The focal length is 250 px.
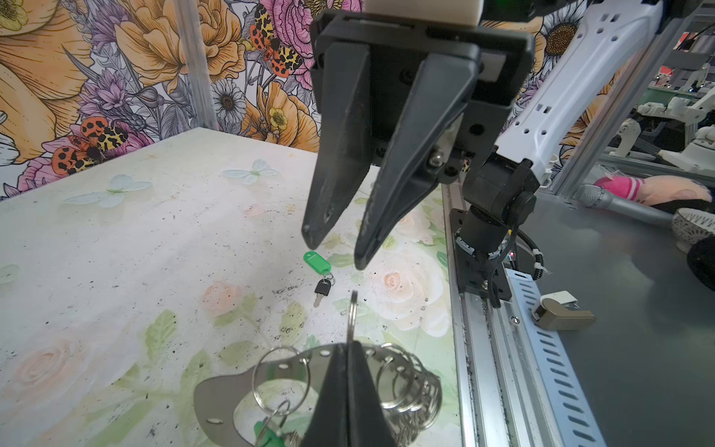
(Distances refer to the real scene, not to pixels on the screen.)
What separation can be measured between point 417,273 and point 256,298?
227 millimetres

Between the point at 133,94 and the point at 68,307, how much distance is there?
536 mm

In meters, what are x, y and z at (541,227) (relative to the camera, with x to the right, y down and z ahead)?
(0.387, 0.022, 0.506)

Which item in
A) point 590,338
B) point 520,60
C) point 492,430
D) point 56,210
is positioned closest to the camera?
point 520,60

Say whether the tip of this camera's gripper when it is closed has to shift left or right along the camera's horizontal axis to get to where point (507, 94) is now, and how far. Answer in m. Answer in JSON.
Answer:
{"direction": "right", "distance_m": 0.070}

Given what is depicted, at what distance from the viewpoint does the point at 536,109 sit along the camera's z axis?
1.085 ft

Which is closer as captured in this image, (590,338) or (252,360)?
(252,360)

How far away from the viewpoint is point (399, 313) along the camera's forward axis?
12.52 inches

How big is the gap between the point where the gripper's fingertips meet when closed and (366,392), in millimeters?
26

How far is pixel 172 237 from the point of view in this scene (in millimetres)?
382

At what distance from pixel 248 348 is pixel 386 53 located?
0.919ft

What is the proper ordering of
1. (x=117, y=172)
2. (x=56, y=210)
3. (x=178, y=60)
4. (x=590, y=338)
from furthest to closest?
(x=178, y=60) > (x=117, y=172) > (x=56, y=210) > (x=590, y=338)

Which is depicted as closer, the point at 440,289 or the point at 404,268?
the point at 440,289

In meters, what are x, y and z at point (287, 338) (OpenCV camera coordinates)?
(-0.069, 0.126, 0.277)

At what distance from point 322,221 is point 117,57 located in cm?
75.3

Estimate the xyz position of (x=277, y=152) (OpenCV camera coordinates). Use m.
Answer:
(-0.192, -0.159, 0.666)

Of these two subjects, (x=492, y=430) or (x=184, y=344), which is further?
(x=184, y=344)

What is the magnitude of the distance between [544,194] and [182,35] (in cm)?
103.7

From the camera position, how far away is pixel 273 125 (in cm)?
77.8

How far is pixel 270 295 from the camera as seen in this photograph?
12.57 inches

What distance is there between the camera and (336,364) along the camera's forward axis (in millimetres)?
81

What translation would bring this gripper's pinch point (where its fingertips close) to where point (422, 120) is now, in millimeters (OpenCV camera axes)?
(28, -85, 1)

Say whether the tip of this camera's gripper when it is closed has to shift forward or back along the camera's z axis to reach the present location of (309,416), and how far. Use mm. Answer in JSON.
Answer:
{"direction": "forward", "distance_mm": 128}

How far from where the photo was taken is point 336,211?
11.6 centimetres

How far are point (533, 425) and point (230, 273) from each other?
1.214 ft

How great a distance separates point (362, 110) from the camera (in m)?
0.12

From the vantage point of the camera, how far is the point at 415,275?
37.2 cm
